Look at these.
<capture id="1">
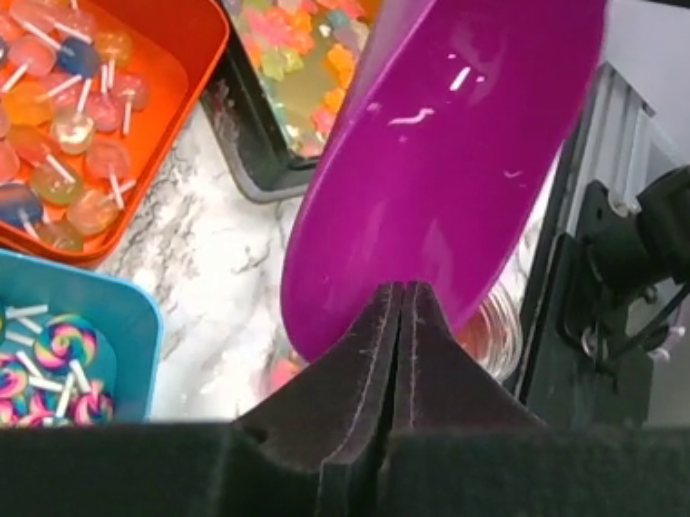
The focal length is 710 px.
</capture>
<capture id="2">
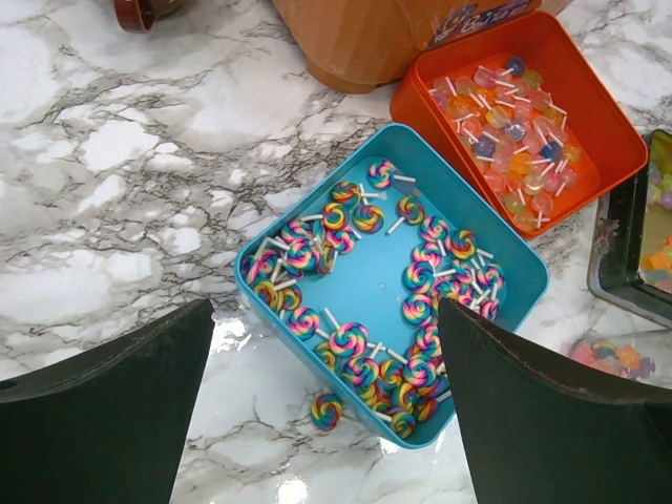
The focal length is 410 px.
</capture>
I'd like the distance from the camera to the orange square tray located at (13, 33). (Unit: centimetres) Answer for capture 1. 38.0 centimetres
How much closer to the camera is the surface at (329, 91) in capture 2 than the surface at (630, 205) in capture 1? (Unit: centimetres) 30.8 centimetres
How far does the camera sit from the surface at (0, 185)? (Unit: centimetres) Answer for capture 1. 34.7 centimetres
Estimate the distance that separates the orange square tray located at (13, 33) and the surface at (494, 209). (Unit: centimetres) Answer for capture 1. 30.5 centimetres
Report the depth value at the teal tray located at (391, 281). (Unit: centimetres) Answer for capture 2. 35.2 centimetres
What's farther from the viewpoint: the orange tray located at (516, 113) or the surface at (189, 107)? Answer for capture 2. the orange tray located at (516, 113)
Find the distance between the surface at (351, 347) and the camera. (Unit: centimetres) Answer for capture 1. 10.6 centimetres
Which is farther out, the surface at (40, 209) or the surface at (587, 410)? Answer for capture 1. the surface at (587, 410)
